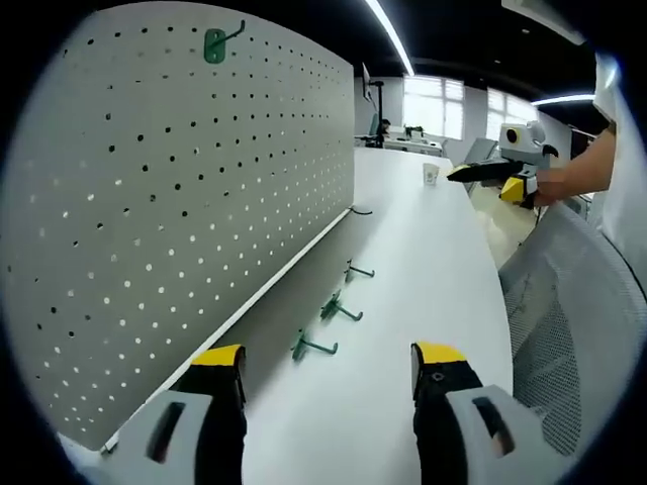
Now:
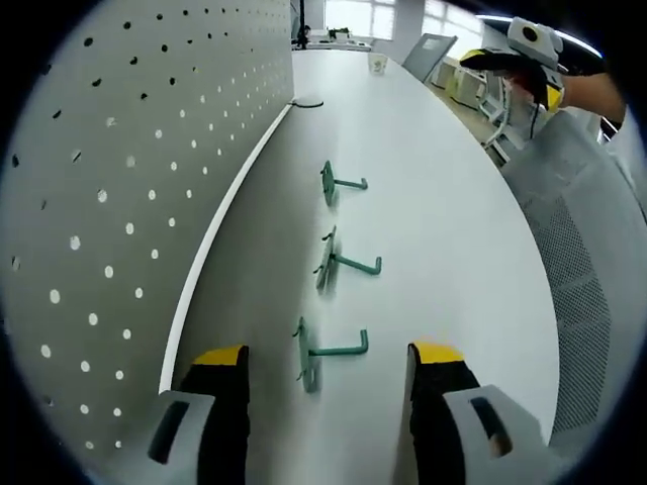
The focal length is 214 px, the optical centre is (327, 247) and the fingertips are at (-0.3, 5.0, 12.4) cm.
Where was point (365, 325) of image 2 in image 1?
[339, 342]
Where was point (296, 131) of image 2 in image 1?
[346, 232]
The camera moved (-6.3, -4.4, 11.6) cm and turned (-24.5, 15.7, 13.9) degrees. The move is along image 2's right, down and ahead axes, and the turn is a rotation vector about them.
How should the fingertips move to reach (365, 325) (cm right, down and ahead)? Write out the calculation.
In image 1: (339, 342)
Lens distortion: small
Corrected for the turn = (339, 342) rotated by (24.5, -15.7, -13.9) degrees = (291, 248)
Parallax in y = 248 − 325 = -77 px
Pixels from centre = 248 − 247 = 1 px
Depth = (focal length × move down − pixels from centre × move ahead) ÷ parallax = (214 × (-4.4) − 1 × 11.6) ÷ (-77) = (-941.6 − 11.6) ÷ (-77) = -953.2 ÷ (-77) = 12.4 cm
Right of the camera ≈ 2.4 cm
Down from the camera ≈ 4.8 cm
From the fingertips = (right, down, depth) − fingertips = (2.4, 4.8, 12.4) − (-0.3, 5.0, 12.4) = (2.7, -0.2, 0.0) cm
Is that point where the fingertips would close? maybe
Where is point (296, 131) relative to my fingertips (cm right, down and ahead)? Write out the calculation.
In image 1: (346, 232)
Lens distortion: too large to triangulate
Estimated depth ≈ 26.1 cm
Right of the camera ≈ -4.2 cm
Down from the camera ≈ -15.8 cm
From the fingertips = (right, down, depth) − fingertips = (-4.2, -15.8, 26.1) − (-0.3, 5.0, 12.4) = (-3.9, -20.8, 13.7) cm
Is that point where the fingertips would close? no
